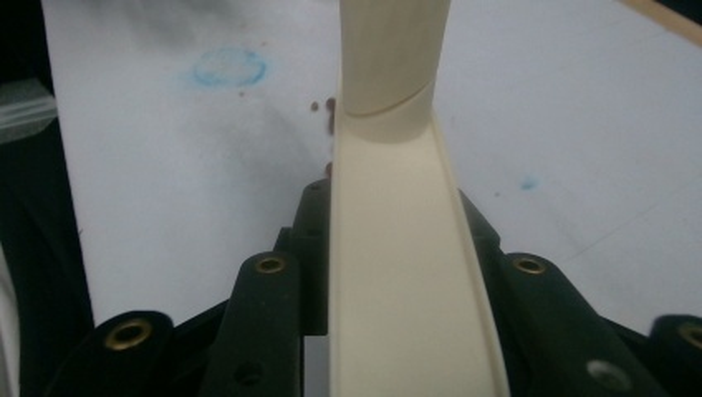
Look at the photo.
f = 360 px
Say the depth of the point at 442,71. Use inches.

Roughly 11 inches from the viewpoint.

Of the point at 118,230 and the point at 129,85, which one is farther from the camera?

the point at 129,85

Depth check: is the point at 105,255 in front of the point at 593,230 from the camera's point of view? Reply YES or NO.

YES.

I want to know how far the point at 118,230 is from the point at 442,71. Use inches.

I'd say 9 inches.

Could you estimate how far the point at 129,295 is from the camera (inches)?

Somewhere near 6 inches.

